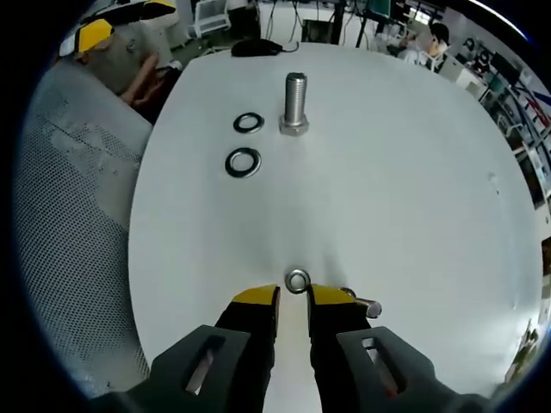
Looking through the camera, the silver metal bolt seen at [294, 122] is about 171 mm away.
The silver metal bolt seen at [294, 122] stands 67 mm high.
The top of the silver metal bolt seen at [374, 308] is 60 mm above the table.
